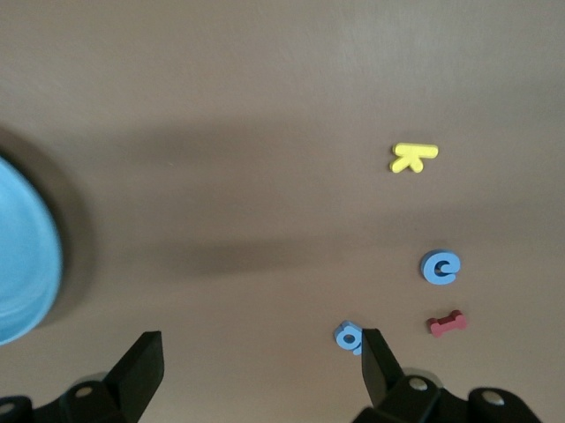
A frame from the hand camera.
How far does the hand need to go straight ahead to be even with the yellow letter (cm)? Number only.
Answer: 11.0
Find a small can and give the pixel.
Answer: Can't see any small can
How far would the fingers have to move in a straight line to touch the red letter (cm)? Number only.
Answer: 22.4
